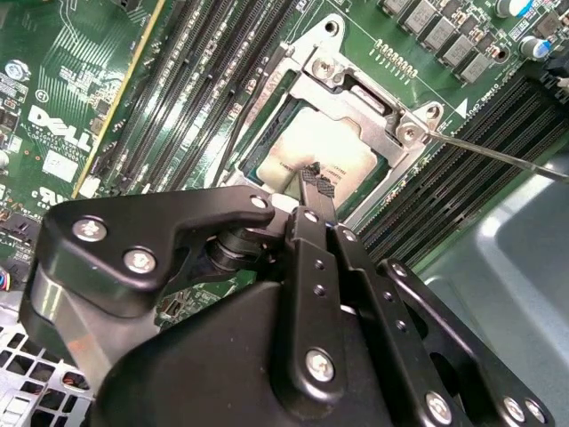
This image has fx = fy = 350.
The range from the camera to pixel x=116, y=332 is 6.6 cm.
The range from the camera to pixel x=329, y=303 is 8.3 cm.
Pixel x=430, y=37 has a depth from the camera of 12.9 cm.
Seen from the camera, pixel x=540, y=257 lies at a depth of 15.1 cm.
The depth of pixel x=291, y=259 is 9.8 cm.
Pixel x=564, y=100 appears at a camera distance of 13.4 cm.
